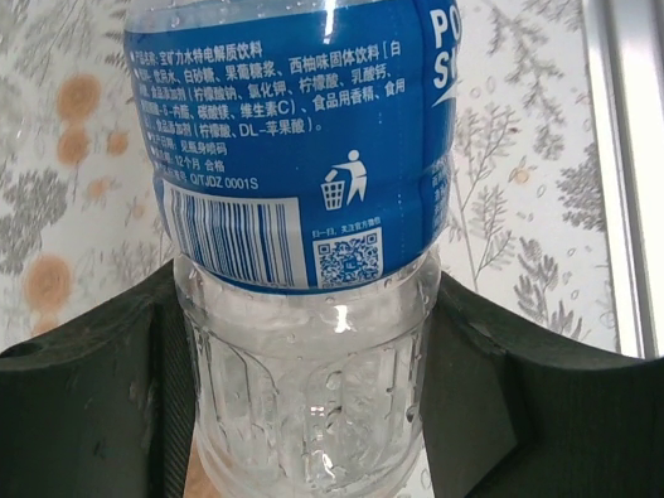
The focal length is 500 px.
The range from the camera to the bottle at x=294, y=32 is 0.067 meters.
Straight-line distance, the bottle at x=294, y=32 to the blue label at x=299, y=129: 0.013 meters.
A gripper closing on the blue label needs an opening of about 0.052 meters.
